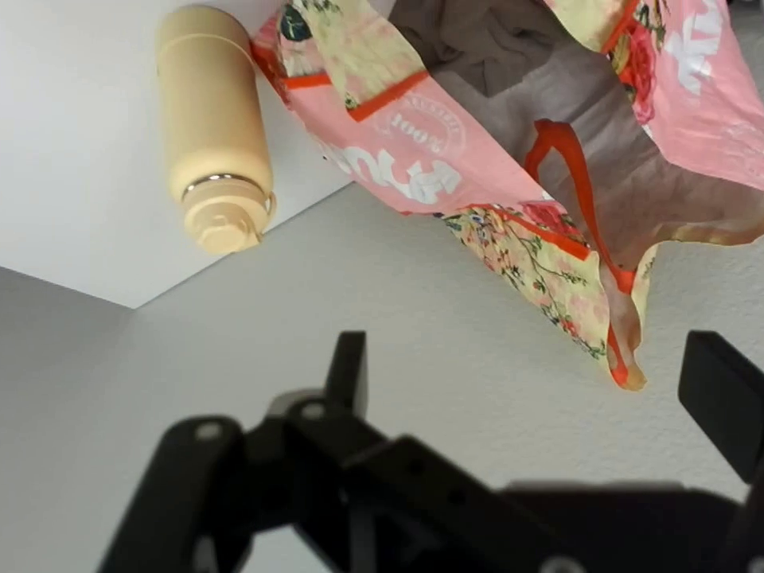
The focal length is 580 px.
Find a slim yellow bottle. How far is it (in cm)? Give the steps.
Position in the image: (215, 142)
Opposite edges: (164, 136), (262, 121)
Size in the image = √((262 - 164)² + (136 - 121)²) = 99 px
Physical size ≈ 8.8 cm
Distance = focal length × physical size / size in the image = 580 × 8.8 / 99 = 51.6 cm
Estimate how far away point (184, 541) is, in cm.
8.1
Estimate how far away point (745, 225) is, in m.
0.411
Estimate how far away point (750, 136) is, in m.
0.403
